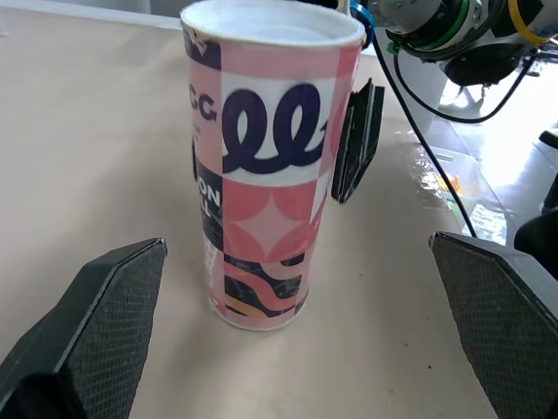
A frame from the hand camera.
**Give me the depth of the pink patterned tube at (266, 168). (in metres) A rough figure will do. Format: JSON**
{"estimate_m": 0.14}

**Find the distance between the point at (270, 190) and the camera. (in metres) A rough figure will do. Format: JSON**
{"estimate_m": 0.15}

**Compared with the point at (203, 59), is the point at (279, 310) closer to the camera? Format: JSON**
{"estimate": false}

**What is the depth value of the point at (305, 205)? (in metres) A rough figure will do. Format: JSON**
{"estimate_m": 0.16}

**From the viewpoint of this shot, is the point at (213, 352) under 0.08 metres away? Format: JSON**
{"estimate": false}

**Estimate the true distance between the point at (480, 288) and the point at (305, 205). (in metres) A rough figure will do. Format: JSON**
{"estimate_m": 0.08}

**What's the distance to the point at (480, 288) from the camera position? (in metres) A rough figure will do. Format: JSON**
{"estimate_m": 0.08}

